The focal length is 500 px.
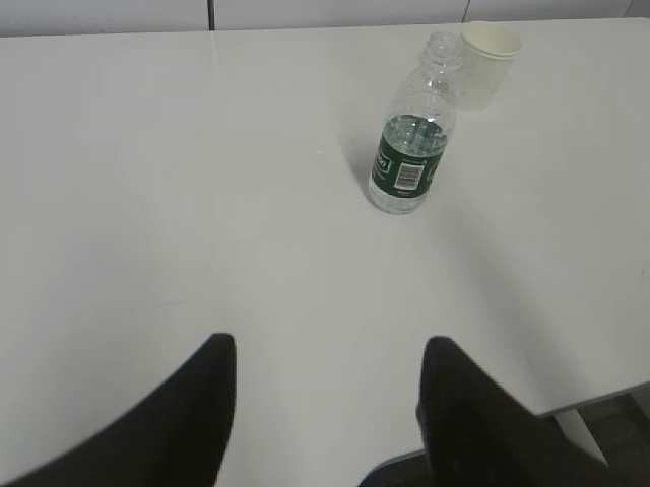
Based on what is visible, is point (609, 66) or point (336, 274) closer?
point (336, 274)

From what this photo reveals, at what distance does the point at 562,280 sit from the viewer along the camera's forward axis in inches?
16.88

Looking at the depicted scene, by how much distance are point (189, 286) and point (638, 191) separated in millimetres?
451

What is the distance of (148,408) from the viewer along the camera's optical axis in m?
0.084

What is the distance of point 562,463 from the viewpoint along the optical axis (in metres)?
0.071

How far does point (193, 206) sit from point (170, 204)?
0.069 feet

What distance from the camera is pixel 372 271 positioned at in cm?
42.1

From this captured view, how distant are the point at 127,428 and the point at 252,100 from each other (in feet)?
1.736

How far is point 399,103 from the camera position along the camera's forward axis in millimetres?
394

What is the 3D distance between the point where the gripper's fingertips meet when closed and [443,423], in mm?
28

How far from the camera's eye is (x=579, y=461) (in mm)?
73

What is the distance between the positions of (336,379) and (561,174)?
0.337m

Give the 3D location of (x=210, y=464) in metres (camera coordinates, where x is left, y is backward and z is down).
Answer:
(0.022, -0.098, 0.046)

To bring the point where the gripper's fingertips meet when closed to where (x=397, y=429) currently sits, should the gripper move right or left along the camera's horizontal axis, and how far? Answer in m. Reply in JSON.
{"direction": "right", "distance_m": 0.045}

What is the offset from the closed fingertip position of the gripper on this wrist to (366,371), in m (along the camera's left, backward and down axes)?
(-0.027, -0.238, 0.068)

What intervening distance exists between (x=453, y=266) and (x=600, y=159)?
0.245 metres

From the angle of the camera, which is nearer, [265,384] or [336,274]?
[265,384]

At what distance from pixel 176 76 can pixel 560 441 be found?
0.596 metres

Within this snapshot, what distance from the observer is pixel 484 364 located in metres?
0.369

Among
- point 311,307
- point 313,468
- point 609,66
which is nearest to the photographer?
point 313,468

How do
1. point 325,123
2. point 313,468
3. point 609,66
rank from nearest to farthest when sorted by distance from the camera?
point 313,468, point 325,123, point 609,66

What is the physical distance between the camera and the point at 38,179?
461 mm

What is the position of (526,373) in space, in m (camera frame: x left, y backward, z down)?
(-0.147, -0.366, 0.107)

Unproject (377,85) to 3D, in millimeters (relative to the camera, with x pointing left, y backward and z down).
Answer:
(-64, -614, -174)

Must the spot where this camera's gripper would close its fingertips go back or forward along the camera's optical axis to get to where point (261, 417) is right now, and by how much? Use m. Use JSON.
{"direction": "forward", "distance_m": 0.211}

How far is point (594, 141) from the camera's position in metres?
0.567
